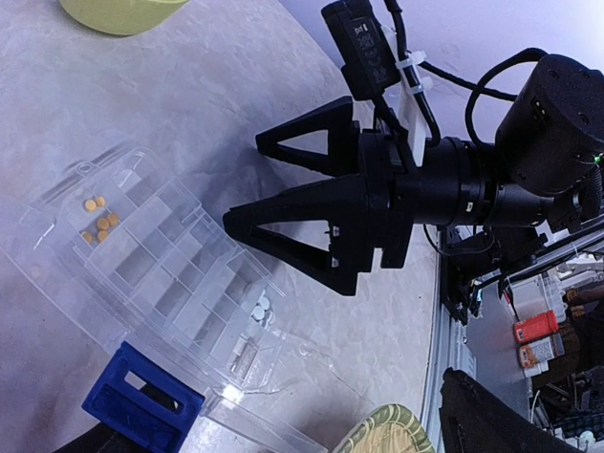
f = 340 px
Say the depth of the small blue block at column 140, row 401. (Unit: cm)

6.5 centimeters

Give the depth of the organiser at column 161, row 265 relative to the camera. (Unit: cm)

16.1 centimeters

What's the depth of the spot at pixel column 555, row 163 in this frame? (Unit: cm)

13.3 centimeters

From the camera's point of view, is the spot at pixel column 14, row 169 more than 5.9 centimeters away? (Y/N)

Y

